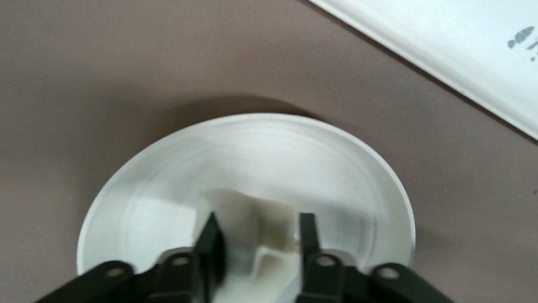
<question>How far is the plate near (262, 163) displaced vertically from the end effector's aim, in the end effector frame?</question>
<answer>up: 1.1 inches</answer>
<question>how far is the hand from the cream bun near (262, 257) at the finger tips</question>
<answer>~1.1 inches</answer>
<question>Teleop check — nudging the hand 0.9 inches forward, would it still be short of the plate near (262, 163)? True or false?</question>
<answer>true</answer>
